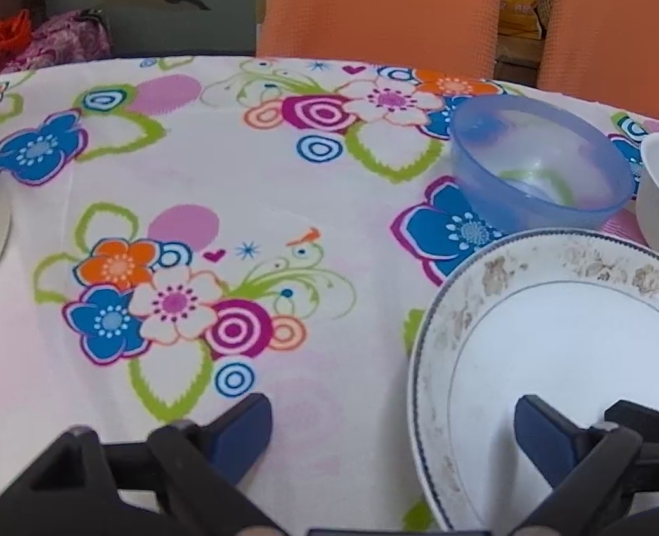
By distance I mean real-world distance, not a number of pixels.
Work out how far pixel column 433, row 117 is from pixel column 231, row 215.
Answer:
Somewhere around 15.4 centimeters.
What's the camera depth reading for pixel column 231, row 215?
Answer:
Estimated at 22.8 centimeters.
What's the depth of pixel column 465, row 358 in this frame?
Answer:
About 16.6 centimeters from the camera.
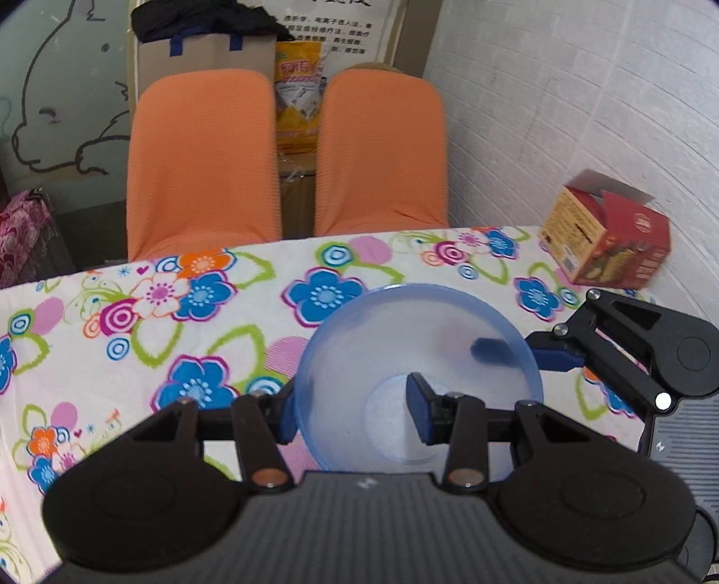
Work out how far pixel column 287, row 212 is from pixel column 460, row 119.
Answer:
Somewhere around 64.9 centimeters.
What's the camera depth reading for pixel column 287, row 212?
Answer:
Estimated at 102.0 centimeters.
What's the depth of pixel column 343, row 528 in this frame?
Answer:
About 4.6 centimeters from the camera.
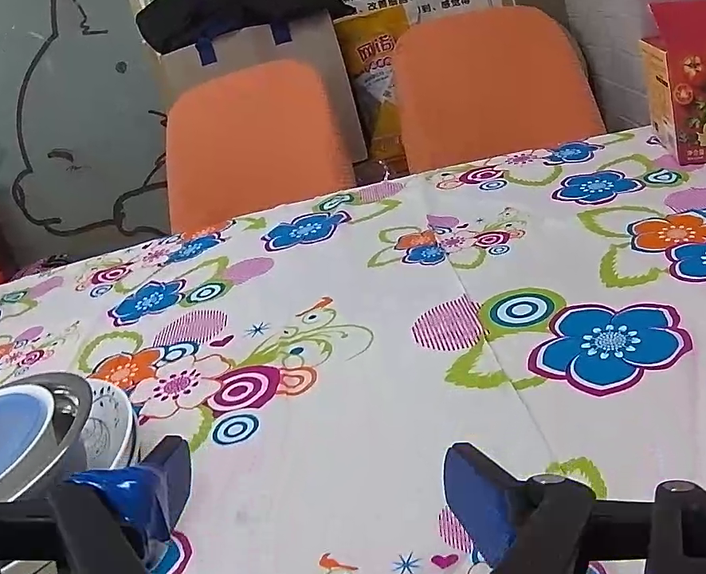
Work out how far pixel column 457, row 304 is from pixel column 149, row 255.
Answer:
Somewhere around 40.6 centimeters.
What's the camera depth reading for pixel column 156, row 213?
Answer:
Estimated at 171.0 centimeters.
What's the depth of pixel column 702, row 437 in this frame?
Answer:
About 22.3 centimeters from the camera.
